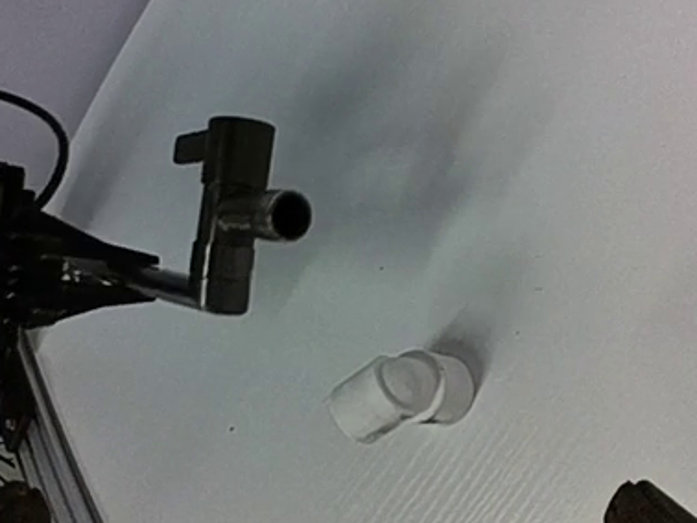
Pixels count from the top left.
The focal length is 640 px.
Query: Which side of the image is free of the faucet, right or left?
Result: right
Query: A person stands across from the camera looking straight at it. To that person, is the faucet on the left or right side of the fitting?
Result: right
